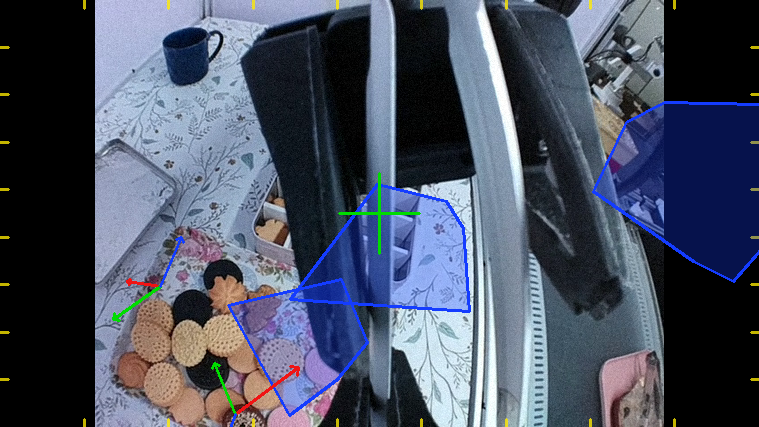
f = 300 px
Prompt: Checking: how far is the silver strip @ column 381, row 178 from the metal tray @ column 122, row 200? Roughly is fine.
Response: around 0.44 m

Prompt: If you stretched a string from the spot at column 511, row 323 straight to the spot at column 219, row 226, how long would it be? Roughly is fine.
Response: around 0.37 m

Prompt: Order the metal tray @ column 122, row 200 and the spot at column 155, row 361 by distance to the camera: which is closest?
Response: the spot at column 155, row 361

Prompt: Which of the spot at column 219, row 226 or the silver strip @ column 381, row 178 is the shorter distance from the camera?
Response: the silver strip @ column 381, row 178

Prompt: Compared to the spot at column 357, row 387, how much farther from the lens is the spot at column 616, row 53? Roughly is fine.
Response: around 0.50 m

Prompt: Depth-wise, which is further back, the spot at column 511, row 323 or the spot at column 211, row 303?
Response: the spot at column 211, row 303

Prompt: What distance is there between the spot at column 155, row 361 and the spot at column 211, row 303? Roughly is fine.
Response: around 0.09 m

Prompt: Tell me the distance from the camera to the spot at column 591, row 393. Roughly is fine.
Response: around 0.34 m

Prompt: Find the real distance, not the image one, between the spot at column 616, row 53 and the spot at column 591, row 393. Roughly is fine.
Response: around 0.81 m

